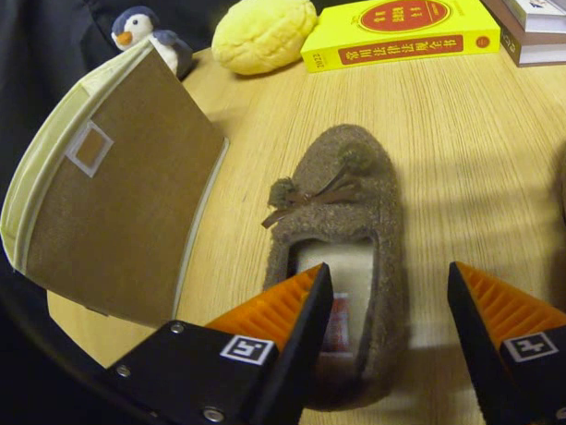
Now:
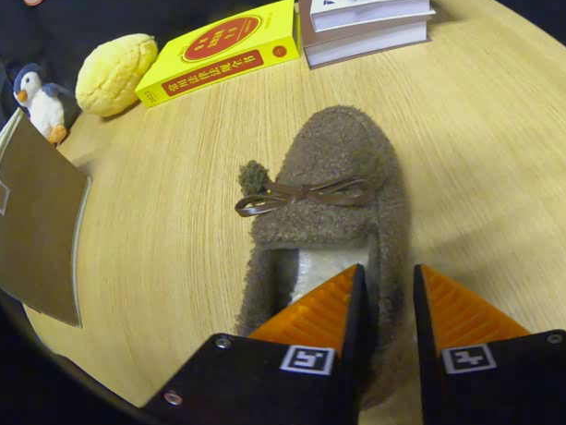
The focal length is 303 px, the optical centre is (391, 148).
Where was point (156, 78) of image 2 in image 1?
[332, 41]
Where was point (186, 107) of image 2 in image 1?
[372, 80]
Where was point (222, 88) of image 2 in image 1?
[415, 66]
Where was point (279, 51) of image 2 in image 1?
[482, 41]
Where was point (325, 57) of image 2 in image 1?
[534, 58]
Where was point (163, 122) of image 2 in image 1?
[341, 91]
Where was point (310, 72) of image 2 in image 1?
[519, 69]
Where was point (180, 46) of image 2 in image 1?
[349, 15]
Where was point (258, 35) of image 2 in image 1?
[456, 21]
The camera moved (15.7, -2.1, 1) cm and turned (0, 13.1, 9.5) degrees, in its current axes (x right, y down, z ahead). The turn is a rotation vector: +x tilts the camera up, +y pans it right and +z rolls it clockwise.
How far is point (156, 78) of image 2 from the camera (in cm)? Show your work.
Match in image 1: (332, 41)
Lens distortion: too large to triangulate
Depth by eye ≈ 33.8 cm
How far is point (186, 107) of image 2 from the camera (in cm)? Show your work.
Match in image 1: (372, 80)
Lens distortion: too large to triangulate
Depth by eye ≈ 34.2 cm
